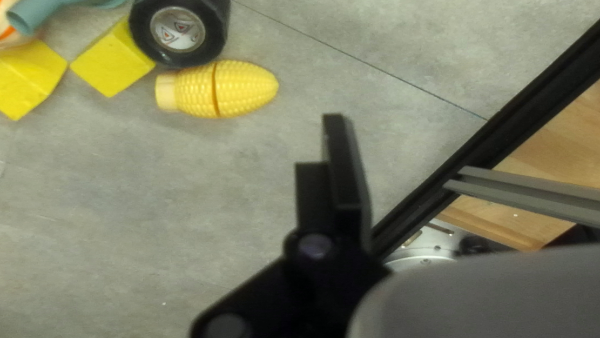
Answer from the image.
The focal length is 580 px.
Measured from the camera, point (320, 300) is 10.0 centimetres away.
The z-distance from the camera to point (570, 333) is 7.2 centimetres.
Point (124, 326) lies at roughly 65.7 centimetres from the camera.
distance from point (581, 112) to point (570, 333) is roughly 37.2 centimetres
